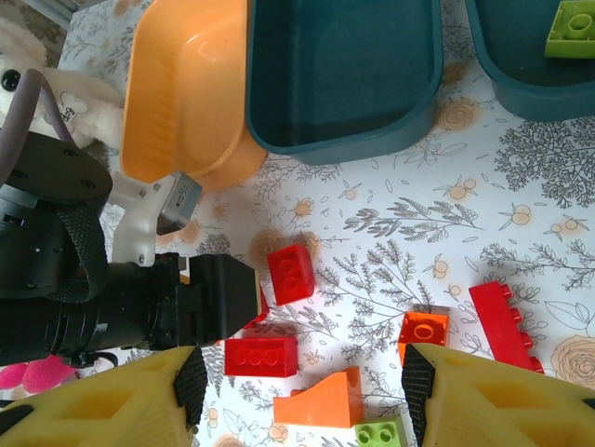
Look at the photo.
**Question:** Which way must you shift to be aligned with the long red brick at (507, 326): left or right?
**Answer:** Right, judging by the image.

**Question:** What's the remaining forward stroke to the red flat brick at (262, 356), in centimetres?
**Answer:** Roughly 16.3 cm.

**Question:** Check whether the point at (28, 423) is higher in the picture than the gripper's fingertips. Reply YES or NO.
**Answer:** NO.

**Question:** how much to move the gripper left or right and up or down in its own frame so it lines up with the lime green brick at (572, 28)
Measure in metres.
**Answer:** It's 0.191 m right and 0.089 m up.

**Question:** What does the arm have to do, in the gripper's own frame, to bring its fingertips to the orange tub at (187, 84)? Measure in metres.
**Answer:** The fingertips will meet the orange tub at (187, 84) after a gripper-frame move of 0.141 m left, 0.037 m up and 0.421 m forward.

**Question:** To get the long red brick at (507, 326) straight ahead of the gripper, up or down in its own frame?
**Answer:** For pointing at the long red brick at (507, 326), the required vertical shift in the end effector's frame is down.

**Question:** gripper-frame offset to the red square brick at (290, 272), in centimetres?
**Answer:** Move the gripper 0.8 cm left, 10.0 cm down and 19.8 cm forward.

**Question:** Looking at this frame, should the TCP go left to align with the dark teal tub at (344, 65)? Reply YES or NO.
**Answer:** NO

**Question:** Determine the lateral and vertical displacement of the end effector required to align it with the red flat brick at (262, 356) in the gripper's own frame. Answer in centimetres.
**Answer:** Aligning the claw with the red flat brick at (262, 356) in the tool frame takes 3.2 cm left and 16.2 cm down.

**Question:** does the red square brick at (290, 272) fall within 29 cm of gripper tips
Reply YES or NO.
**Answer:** YES

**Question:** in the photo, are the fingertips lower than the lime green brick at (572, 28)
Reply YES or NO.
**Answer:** YES.

